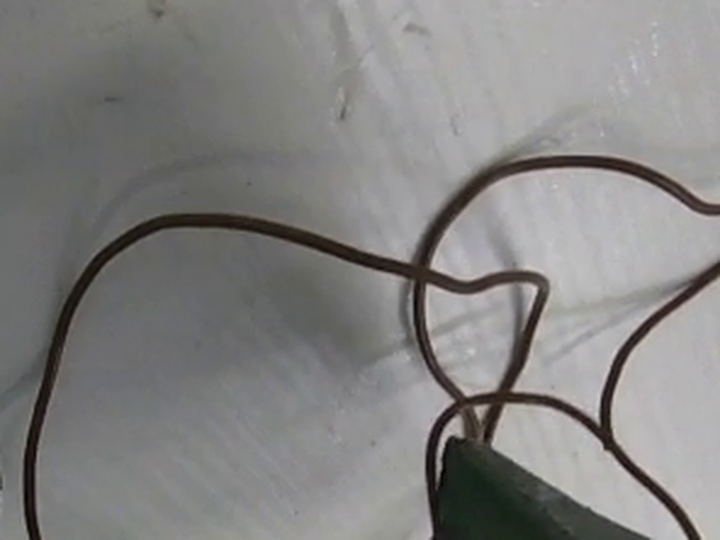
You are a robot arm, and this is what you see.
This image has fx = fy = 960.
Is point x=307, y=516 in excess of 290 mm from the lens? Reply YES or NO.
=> NO
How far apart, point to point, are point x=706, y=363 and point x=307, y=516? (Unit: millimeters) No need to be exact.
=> 78 mm
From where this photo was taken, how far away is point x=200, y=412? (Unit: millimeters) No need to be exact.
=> 148 mm
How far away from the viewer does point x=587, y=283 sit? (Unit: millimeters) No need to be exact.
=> 161 mm
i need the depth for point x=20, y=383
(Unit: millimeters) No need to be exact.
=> 134 mm
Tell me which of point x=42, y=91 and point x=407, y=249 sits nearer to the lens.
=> point x=42, y=91
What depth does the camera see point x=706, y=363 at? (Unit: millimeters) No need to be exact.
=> 182 mm
